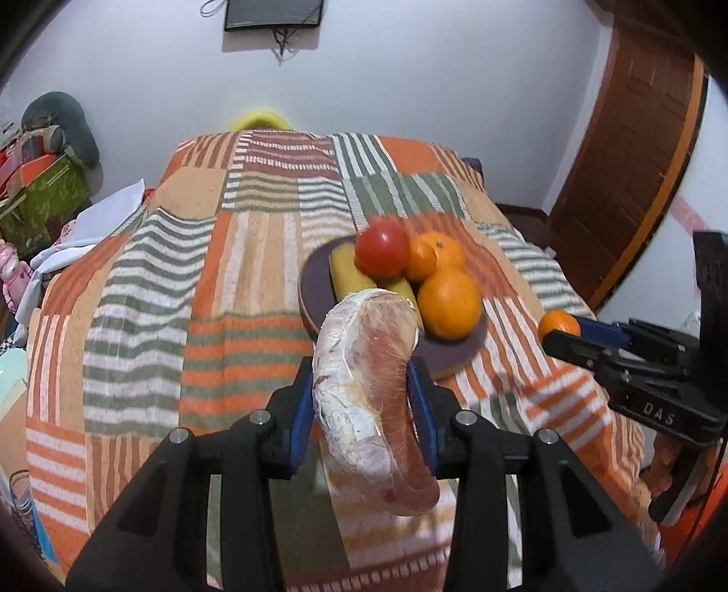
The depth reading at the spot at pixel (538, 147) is 145.3 cm.
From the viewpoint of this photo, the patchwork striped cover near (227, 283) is 25.0 cm away.
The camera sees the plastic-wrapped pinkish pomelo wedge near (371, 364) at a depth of 10.1 cm.
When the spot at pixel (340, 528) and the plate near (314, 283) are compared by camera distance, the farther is the plate near (314, 283).
